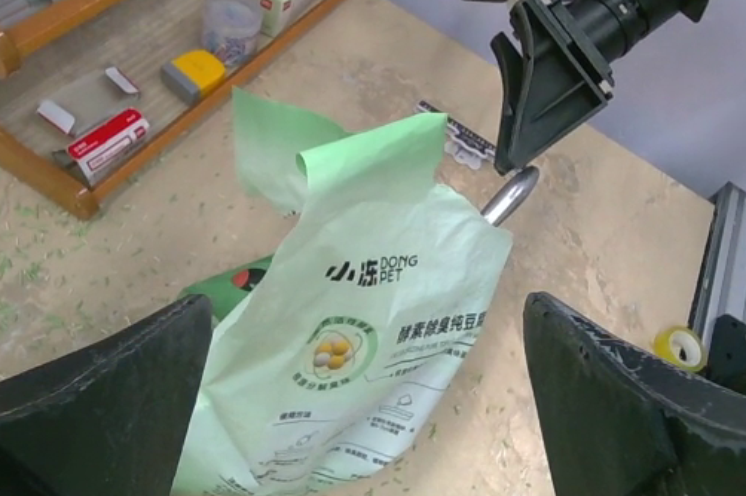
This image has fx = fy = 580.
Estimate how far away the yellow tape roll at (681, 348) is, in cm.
53.7
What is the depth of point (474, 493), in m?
0.456
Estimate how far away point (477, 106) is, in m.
0.686
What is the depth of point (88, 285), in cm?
45.5
